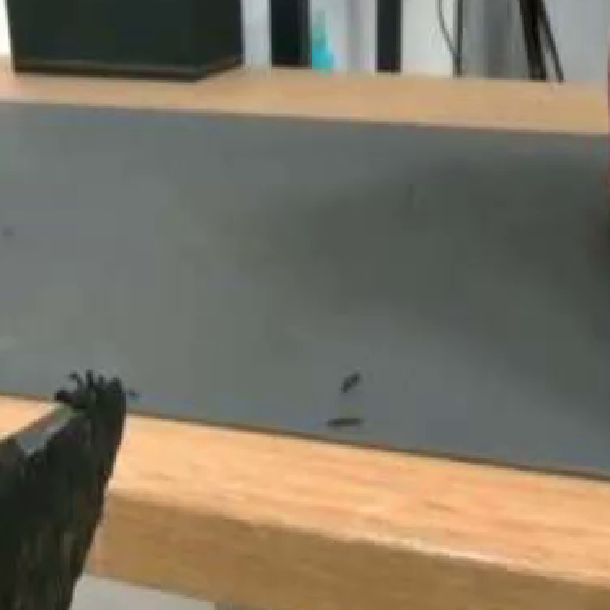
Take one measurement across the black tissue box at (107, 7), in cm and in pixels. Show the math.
True size ≈ 22.7 cm
Endpoints: (7, 7), (240, 7)
Size in the image = 240 − 7 = 233 px
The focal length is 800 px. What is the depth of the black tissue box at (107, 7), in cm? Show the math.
Distance from the camera = focal length × true size / size in the image = 800 × 22.7 / 233 = 77.9 cm
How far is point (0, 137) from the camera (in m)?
0.573
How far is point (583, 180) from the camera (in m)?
0.486
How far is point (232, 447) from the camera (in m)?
0.241
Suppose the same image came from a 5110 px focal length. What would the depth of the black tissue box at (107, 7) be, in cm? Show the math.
Distance from the camera = focal length × true size / size in the image = 5110 × 22.7 / 233 = 497.8 cm
